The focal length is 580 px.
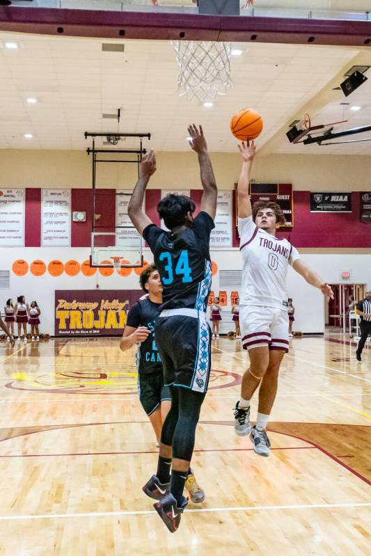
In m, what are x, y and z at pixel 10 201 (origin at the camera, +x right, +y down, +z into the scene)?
(-7.02, -3.06, 23.34)

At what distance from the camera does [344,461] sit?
17.5 ft

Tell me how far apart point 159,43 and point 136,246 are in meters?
10.7

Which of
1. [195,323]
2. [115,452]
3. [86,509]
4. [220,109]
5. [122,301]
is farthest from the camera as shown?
[122,301]

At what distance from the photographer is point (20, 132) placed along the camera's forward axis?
21.0 m

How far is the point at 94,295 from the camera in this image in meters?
22.8

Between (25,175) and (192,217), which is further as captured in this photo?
(25,175)

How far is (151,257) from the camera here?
77.1 ft

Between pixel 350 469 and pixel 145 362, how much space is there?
1.99 metres

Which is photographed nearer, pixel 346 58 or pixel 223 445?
pixel 223 445

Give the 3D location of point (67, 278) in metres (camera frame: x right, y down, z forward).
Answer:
(-4.73, 0.00, 23.31)

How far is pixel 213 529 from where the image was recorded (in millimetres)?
3729

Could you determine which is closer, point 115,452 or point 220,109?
point 115,452

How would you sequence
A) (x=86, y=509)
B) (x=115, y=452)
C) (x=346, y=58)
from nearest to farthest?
(x=86, y=509) → (x=115, y=452) → (x=346, y=58)

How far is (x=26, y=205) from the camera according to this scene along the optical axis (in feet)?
76.6

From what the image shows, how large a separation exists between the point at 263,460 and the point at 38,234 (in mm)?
19528

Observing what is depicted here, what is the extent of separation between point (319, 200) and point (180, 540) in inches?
876

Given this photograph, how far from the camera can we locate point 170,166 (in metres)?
23.9

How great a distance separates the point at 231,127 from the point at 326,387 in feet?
20.6

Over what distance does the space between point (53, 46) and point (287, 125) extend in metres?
9.34

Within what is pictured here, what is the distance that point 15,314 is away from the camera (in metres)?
22.3

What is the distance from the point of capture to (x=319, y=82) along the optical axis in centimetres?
1616

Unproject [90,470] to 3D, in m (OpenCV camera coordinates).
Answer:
(-0.82, 1.67, 5.06)
